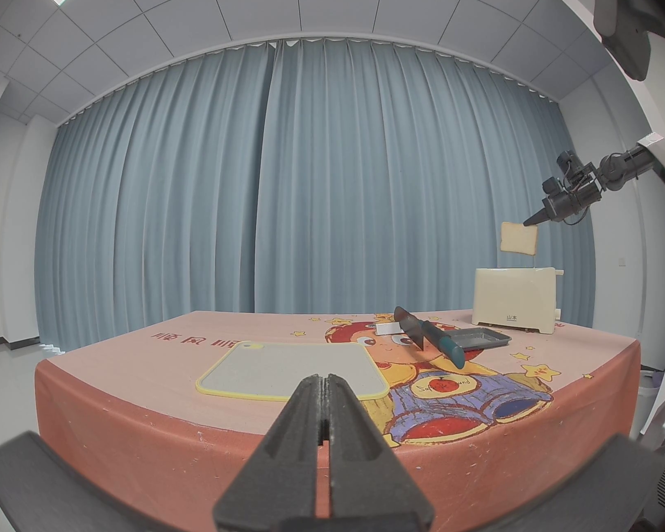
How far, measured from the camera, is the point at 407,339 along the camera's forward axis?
447 millimetres

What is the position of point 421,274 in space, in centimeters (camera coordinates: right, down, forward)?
(54.4, 4.8, 126.2)

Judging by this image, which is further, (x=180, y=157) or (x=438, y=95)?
(x=438, y=95)

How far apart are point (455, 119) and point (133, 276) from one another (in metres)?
2.638

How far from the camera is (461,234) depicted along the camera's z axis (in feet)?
4.228

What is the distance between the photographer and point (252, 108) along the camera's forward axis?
48.02 inches

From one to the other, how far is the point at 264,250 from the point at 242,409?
3.490 ft

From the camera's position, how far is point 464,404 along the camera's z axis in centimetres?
20.0

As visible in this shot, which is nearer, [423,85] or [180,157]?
[180,157]

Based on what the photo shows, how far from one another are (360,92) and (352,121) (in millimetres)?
294

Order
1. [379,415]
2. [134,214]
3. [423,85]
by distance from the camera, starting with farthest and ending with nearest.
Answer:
1. [423,85]
2. [134,214]
3. [379,415]

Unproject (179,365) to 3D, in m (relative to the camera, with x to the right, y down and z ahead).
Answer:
(-0.241, 0.160, 0.270)

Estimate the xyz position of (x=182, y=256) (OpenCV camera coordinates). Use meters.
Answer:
(-0.971, -0.066, 1.195)

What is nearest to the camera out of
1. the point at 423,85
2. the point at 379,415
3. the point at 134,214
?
the point at 379,415

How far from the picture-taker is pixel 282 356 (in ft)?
1.134

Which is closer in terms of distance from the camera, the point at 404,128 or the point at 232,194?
the point at 232,194

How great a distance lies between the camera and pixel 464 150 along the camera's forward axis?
1.292 meters

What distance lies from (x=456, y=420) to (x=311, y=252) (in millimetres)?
1133

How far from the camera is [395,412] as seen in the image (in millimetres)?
200

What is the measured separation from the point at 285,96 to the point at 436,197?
49.07 inches

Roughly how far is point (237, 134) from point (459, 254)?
1.669 meters

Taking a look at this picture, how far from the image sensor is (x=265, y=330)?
1.662ft

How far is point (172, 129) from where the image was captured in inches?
47.33
